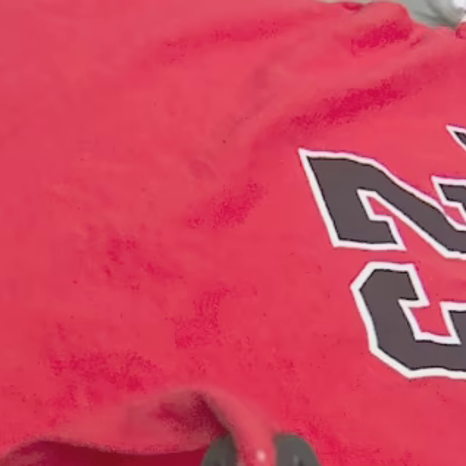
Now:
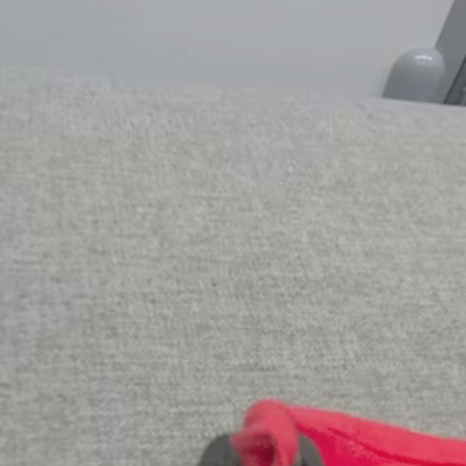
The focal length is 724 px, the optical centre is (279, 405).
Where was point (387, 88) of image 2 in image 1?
out of view
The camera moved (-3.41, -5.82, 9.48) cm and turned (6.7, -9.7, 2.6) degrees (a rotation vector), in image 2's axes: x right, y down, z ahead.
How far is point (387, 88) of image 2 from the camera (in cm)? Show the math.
In image 1: out of view, so can't triangulate
Depth by eye ≈ 53.1 cm
